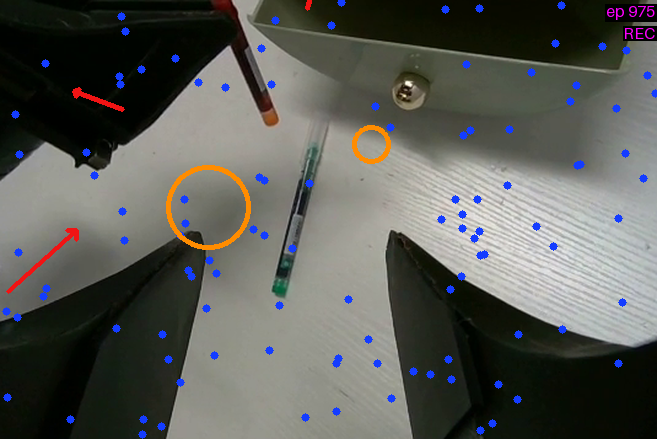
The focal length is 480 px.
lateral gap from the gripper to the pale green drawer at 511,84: Right 11.0 cm
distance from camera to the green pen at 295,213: 35.7 cm
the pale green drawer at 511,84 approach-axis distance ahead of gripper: 12.3 cm
